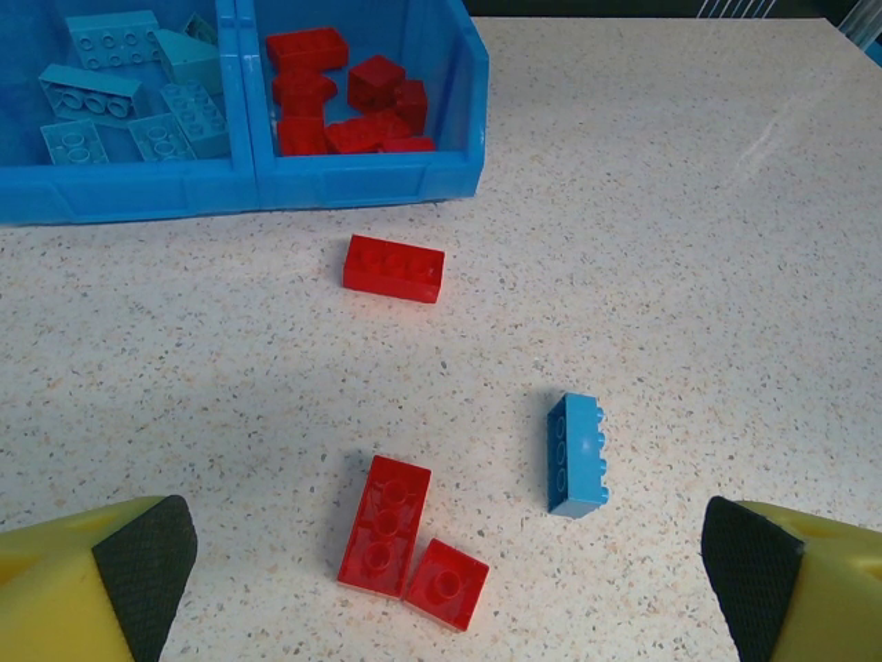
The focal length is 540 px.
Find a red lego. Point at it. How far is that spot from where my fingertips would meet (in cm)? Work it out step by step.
Where the fingertips would meet: at (448, 527), depth: about 9.3 cm
Red lego: at (378, 555), depth: about 25.9 cm
Forward = object depth - fingertip depth = 25.9 - 9.3 = 16.6 cm
Right of the fingertips: about -3.2 cm
Down from the fingertips: about 7.4 cm
Straight-line distance = sqrt(forward^2 + right^2 + down^2) = sqrt(16.6^2 + (-3.2)^2 + 7.4^2) = 18.5 cm
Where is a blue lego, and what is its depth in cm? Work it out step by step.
Position in the image: (576, 468)
Edges: (575, 394), (579, 516)
Apparent size = sqrt((579 - 575)^2 + (516 - 394)^2) = 122 px
Real size: about 6.7 cm
Distance from the camera = focal length * real size / apparent size = 540 * 6.7 / 122 = 29.7 cm
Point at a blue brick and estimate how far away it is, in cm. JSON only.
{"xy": [108, 40], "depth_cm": 41.9}
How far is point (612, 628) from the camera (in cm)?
27.9
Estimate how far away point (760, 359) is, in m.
0.395
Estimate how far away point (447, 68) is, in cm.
39.1
